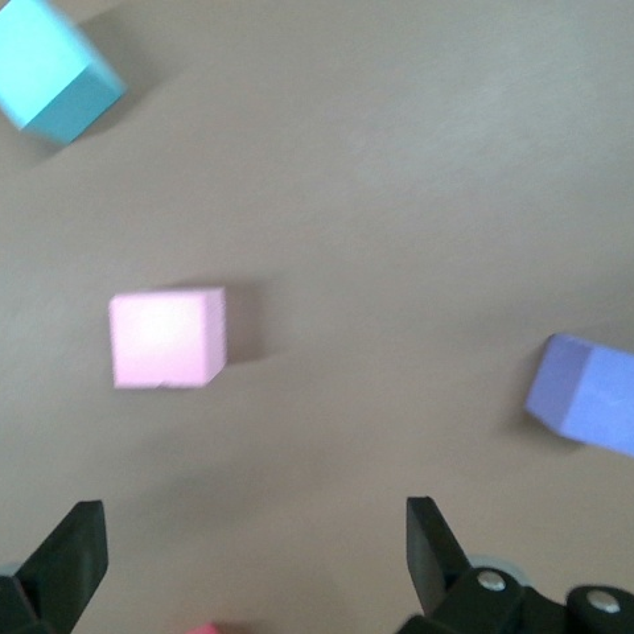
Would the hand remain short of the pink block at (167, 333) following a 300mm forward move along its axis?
No.
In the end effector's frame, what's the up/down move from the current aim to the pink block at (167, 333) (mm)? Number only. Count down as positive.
-30
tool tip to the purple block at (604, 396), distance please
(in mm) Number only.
262
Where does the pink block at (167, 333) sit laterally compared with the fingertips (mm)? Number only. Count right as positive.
-69
